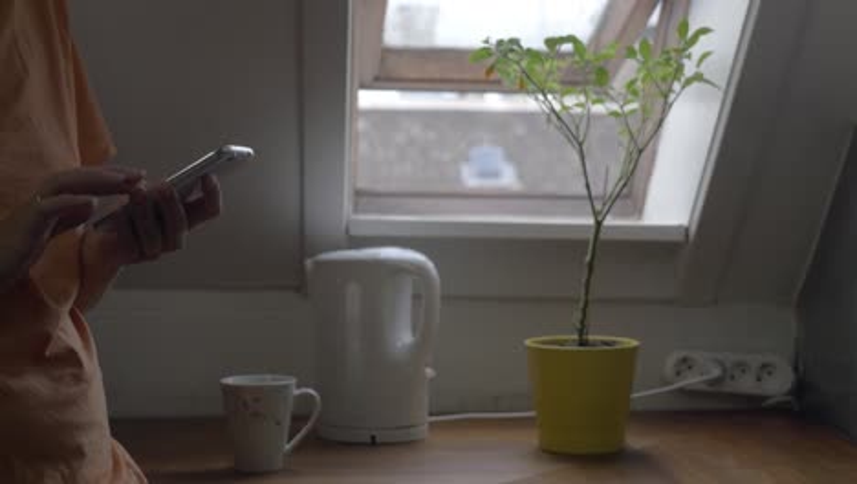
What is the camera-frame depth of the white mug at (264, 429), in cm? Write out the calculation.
Opposite edges: (223, 409), (321, 409)
Actual size parallel to the image plane ≈ 11.0 cm
Size in pixels = 321 - 223 = 98 px
Focal length ≈ 1820 px
Distance = focal length × actual size / size in pixels = 1820 × 11.0 / 98 = 204.3 cm
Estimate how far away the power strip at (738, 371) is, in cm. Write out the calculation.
Opposite edges: (664, 370), (795, 377)
Actual size parallel to the image plane ≈ 17.8 cm
Size in pixels = √((795 - 664)² + (377 - 370)²) = 131 px
Distance = focal length × actual size / size in pixels = 1820 × 17.8 / 131 = 247.3 cm
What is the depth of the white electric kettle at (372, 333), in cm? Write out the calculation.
Opposite edges: (372, 247), (372, 442)
Actual size parallel to the image plane ≈ 24.0 cm
Size in pixels = 442 - 247 = 195 px
Distance = focal length × actual size / size in pixels = 1820 × 24.0 / 195 = 224.0 cm
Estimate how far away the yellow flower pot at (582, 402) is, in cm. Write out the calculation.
Opposite edges: (575, 336), (575, 454)
Actual size parallel to the image plane ≈ 14.2 cm
Size in pixels = 454 - 336 = 118 px
Distance = focal length × actual size / size in pixels = 1820 × 14.2 / 118 = 219.0 cm
